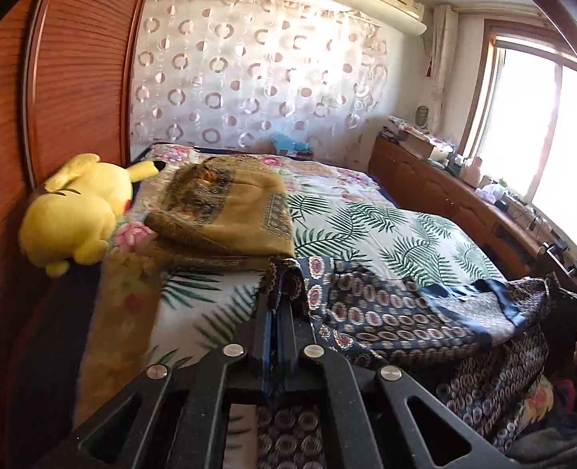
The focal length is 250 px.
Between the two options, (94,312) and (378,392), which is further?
(94,312)

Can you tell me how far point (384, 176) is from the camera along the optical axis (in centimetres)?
212.3

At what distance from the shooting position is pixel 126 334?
0.369m

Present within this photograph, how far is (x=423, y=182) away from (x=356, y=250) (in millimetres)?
1667

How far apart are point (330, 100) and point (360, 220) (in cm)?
189.8

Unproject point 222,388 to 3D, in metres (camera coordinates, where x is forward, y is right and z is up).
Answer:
(0.056, -0.017, -0.042)

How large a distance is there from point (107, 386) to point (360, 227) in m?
0.529

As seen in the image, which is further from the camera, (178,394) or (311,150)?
(311,150)

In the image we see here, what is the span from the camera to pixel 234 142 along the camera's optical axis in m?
1.978

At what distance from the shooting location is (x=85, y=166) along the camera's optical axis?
461 mm

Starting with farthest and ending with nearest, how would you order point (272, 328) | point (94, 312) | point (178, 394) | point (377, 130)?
point (377, 130) > point (94, 312) > point (272, 328) > point (178, 394)

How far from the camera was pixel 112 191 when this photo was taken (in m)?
0.513

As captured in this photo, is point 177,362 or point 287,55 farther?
point 287,55

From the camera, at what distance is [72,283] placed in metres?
0.393

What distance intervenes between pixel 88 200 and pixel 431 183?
193.2 centimetres

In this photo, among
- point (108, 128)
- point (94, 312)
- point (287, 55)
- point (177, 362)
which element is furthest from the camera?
point (287, 55)

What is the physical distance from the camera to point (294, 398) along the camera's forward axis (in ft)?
0.200

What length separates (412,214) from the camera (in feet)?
1.733

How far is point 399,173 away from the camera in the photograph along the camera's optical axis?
192.9 cm

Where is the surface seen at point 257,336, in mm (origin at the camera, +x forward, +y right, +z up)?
(81, -11, -36)

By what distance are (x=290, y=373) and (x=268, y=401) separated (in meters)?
0.011

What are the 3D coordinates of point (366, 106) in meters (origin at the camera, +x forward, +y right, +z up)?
(1.994, 0.739, 1.187)

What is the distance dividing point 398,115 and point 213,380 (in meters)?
2.643
